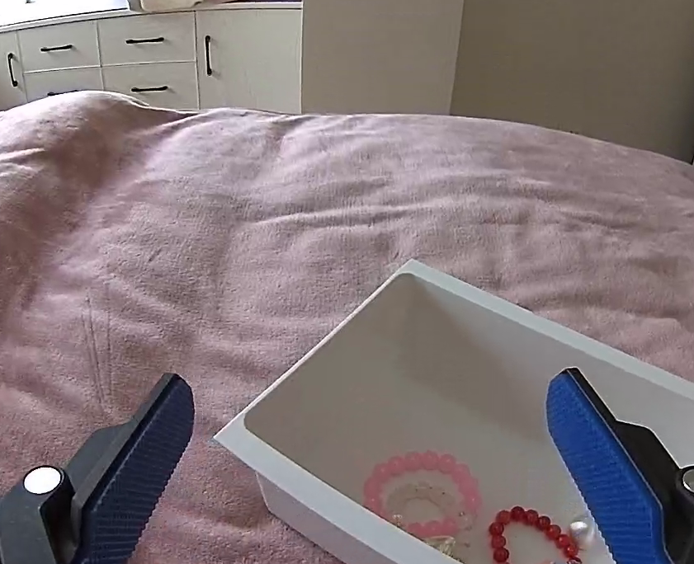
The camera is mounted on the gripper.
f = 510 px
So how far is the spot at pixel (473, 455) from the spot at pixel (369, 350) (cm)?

Straight line: 10.5cm.

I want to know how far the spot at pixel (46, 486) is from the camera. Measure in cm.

About 7.1cm from the camera.

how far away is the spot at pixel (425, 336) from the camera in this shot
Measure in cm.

35.5cm from the camera.

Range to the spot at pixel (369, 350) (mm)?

337mm from the camera.

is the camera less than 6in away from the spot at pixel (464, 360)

No

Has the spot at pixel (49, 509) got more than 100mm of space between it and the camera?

No

